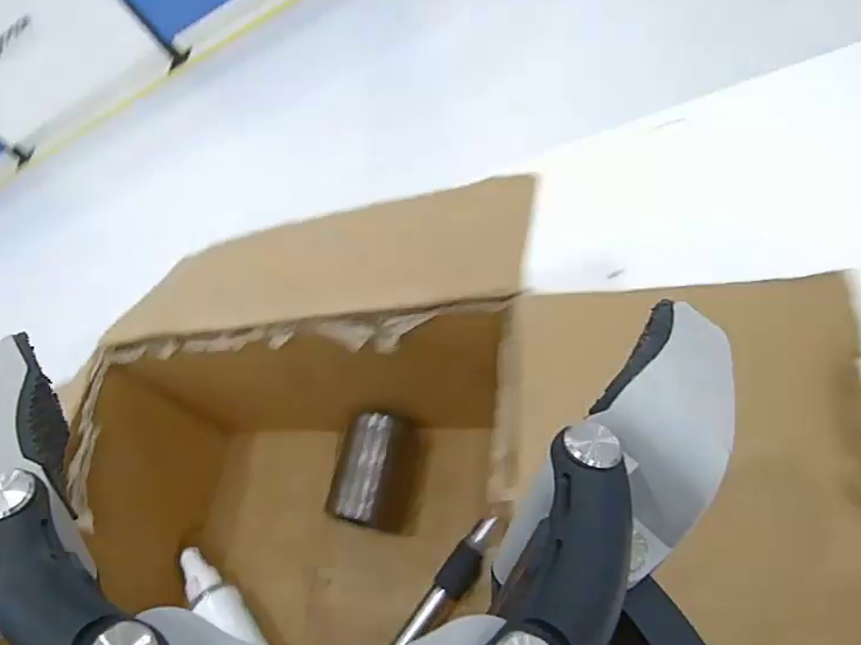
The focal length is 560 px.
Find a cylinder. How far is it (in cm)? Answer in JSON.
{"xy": [379, 447], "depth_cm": 38.2}
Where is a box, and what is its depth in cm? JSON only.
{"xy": [208, 413], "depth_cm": 46.6}
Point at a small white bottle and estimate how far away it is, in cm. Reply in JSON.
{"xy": [214, 597], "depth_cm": 40.2}
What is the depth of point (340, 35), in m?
2.312
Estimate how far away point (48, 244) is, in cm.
273.1
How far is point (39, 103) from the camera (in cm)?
329.8
